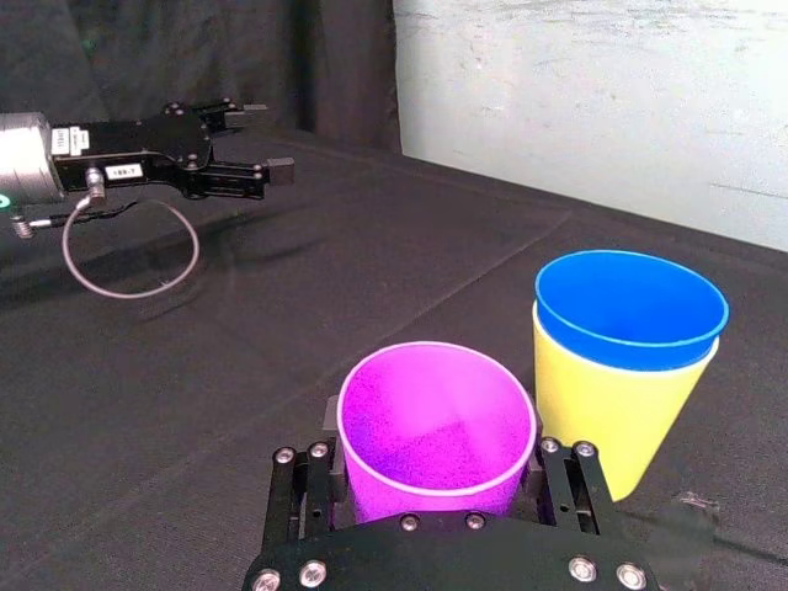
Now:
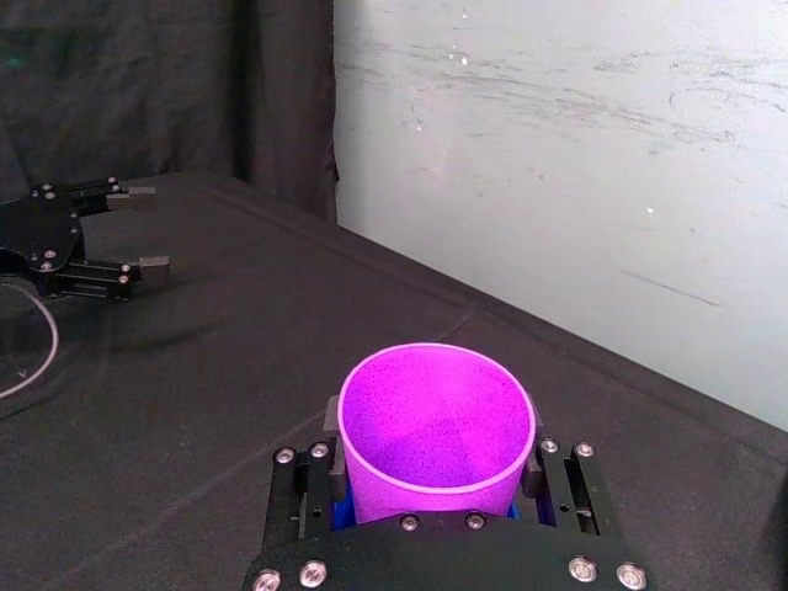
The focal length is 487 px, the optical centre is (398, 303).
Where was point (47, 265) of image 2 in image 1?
[192, 165]
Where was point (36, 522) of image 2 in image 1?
[214, 384]
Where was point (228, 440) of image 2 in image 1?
[364, 320]
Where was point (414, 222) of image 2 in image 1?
[477, 165]
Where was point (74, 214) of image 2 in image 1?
[204, 126]
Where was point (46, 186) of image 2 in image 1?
[174, 105]
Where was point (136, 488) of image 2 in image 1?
[292, 357]
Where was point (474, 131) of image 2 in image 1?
[539, 59]
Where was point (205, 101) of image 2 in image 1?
[270, 58]
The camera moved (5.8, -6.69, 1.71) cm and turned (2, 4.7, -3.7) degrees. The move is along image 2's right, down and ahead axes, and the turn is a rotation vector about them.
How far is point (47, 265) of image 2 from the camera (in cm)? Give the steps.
Same point in image 1: (192, 165)
Lens distortion: small
With the camera's turn undone = (192, 165) rotated by (-2, -4.7, 3.7) degrees = (155, 164)
Disparity in x = 155 - 47 = 108 px
Pixels from centre = 155 - 398 = -243 px
Depth = (focal length * move right - pixels from centre * move ahead) / disparity = (487 * 5.8 - (-243) * 1.71) / 108 = (2824.6 - (-415.53)) / 108 = 3240.13 / 108 = 30.0 cm
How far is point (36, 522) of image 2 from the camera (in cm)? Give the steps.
Same point in image 1: (214, 384)
Lens distortion: small
With the camera's turn undone = (214, 384) rotated by (-2, -4.7, 3.7) degrees = (160, 391)
Disparity in y = 391 - 522 = -131 px
Pixels from centre = 391 - 303 = 88 px
Depth = (focal length * move down - pixels from centre * move ahead) / disparity = (487 * (-6.69) - 88 * 1.71) / (-131) = (-3258.03 - 150.48) / (-131) = -3408.51 / (-131) = 26.0 cm
